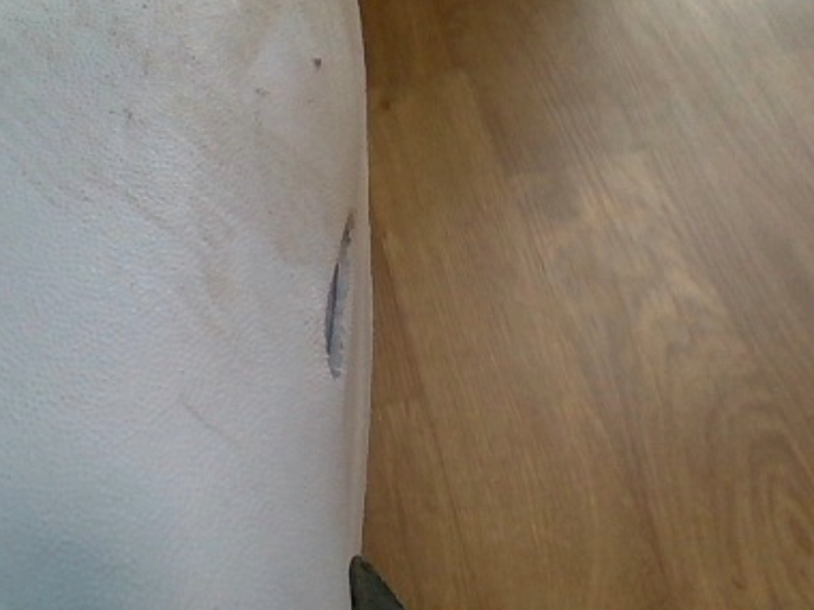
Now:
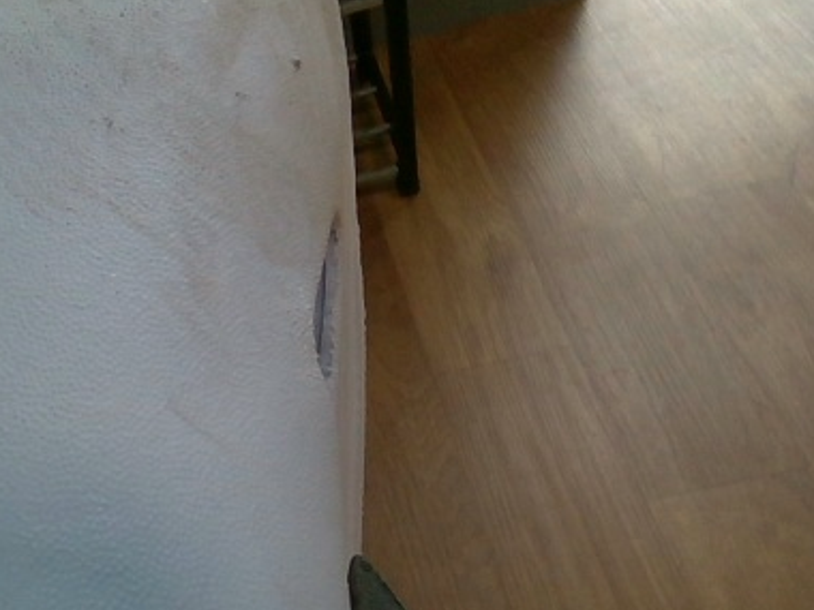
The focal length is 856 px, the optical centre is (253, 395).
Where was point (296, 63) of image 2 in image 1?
moved
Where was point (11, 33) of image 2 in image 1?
moved
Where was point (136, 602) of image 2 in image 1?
moved
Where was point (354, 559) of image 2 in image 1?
on the gripper
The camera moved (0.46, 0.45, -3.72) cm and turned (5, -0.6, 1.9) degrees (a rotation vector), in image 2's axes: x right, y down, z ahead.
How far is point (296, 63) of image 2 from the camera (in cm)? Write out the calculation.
In image 1: it moved, so can't triangulate
Estimated depth ≈ 9.2 cm
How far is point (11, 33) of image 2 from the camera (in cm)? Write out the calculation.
In image 1: it moved, so can't triangulate
Estimated depth ≈ 8.4 cm
